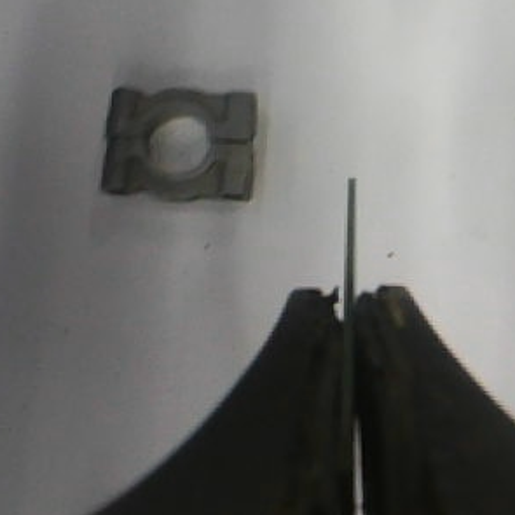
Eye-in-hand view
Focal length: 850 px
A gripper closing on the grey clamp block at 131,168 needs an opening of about 2.0 inches.
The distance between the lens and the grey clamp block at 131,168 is 11.9 inches.
